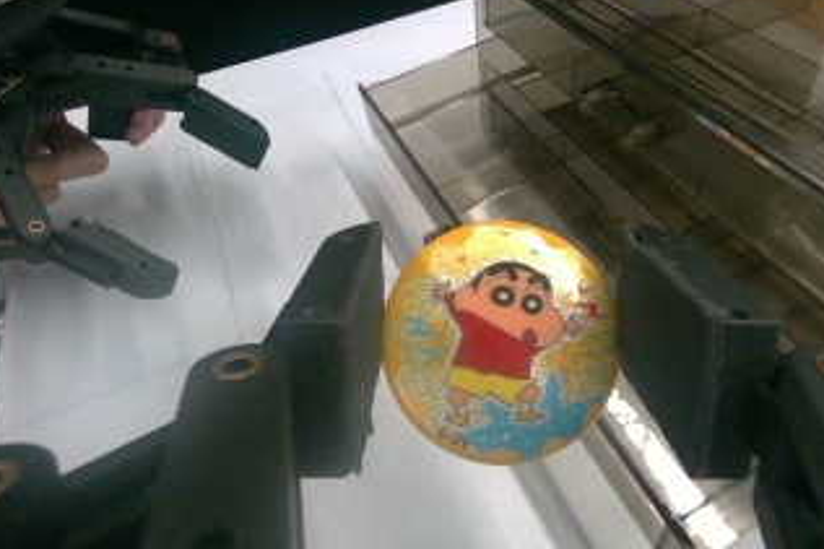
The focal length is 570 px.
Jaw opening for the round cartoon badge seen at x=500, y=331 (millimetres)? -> Roughly 36 mm
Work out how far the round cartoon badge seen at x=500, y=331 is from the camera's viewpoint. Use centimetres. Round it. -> Roughly 8 cm
